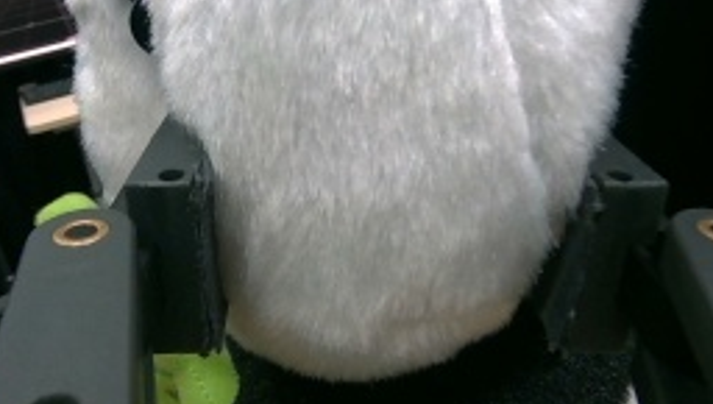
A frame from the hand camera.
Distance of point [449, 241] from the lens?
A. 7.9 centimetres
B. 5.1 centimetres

A. 7.9 centimetres

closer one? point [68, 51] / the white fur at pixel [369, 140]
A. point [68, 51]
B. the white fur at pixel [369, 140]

B. the white fur at pixel [369, 140]

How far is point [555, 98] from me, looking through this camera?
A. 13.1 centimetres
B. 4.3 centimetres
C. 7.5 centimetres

C. 7.5 centimetres

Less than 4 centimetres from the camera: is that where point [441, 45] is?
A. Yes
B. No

B. No

